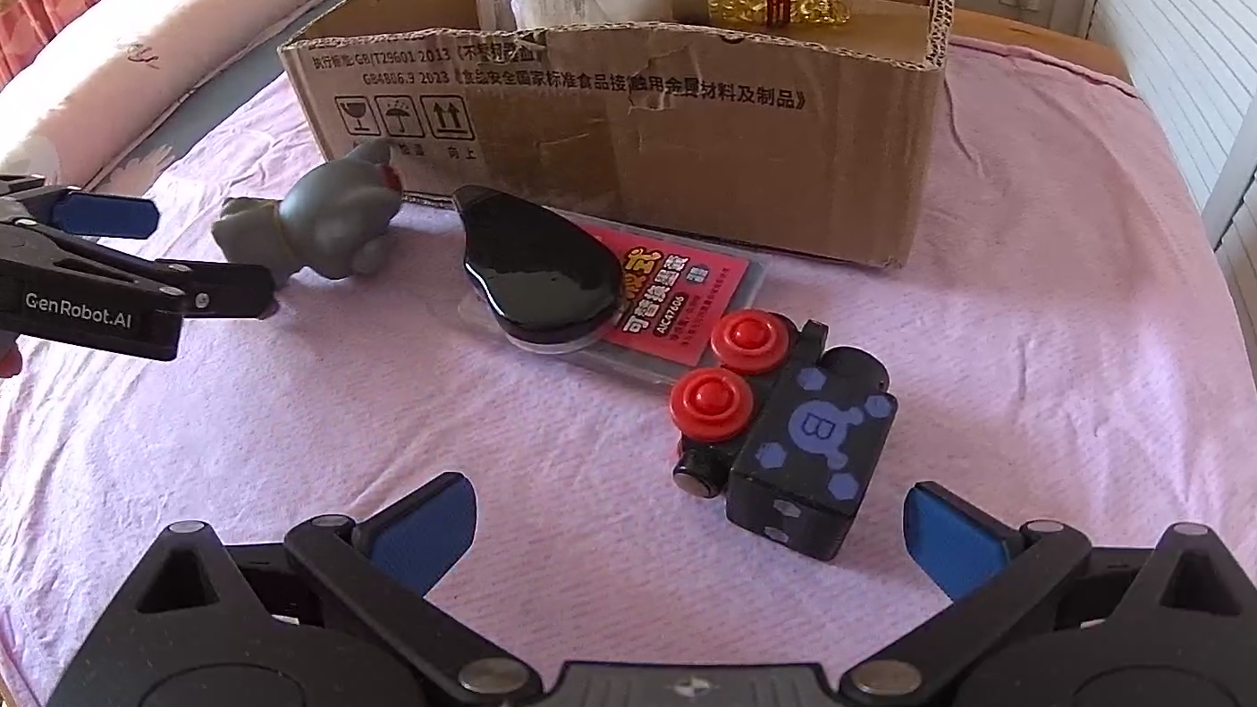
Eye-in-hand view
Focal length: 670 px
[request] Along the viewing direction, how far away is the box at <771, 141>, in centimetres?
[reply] about 18.9 centimetres
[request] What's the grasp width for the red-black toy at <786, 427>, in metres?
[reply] about 0.049 metres
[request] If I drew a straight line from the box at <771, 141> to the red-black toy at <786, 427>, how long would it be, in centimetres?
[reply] about 8.8 centimetres
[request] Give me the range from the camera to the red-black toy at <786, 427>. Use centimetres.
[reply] about 14.8 centimetres
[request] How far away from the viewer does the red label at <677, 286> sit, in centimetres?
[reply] about 20.6 centimetres
